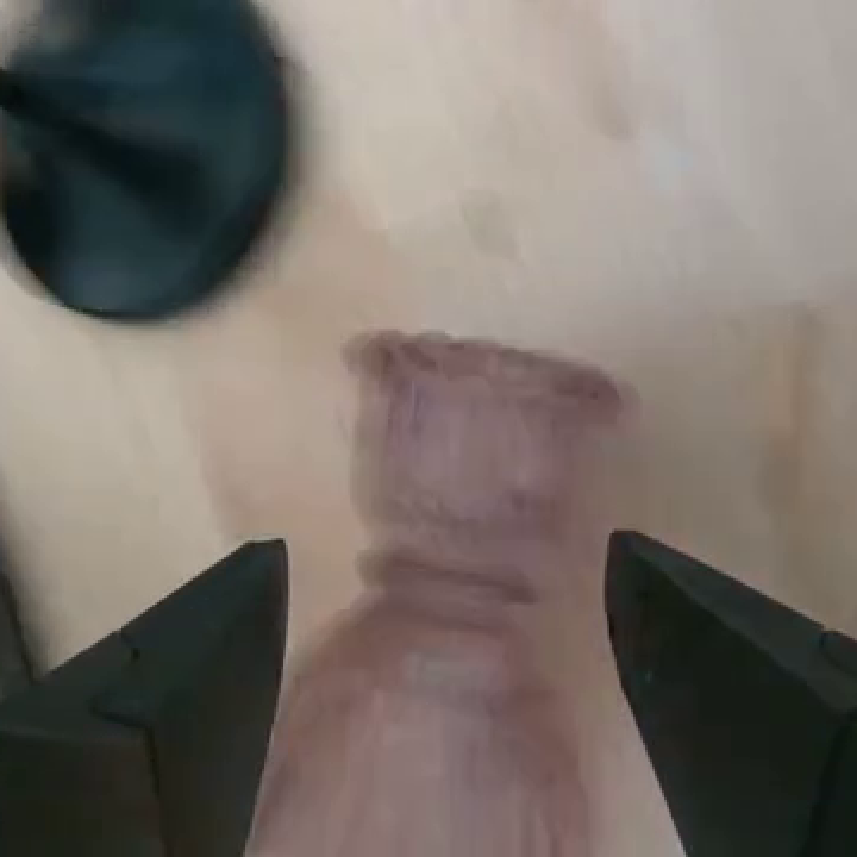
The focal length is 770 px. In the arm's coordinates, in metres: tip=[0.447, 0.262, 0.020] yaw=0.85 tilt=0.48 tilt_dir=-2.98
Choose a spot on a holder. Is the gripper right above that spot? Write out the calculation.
Holder: pixel (472, 548)
Going straight down, the gripper lands at: (477, 549)
Gap right in the image ~ -0.001 m
Gap up in the image ~ 0.000 m
Image right, in the arm's axes = (cos(yaw), sin(yaw)) = (cos(0.85), sin(0.85)) = (0.660, 0.751)
Image up, in the arm's axes = (-sin(yaw), cos(yaw)) = (-0.751, 0.660)
Move = gap right * image right + gap up * image up = -0.001 * (0.660, 0.751) + 0.000 * (-0.751, 0.660) = (-0.001, -0.001) m
New position = tip + move = (0.447, 0.262) + (-0.001, -0.001) = (0.446, 0.261) m
Length of the move = sqrt((-0.001)**2 + (-0.001)**2) = 0.001 m
Lined up (within 0.02 m)? 0.001 < 0.02, so yes
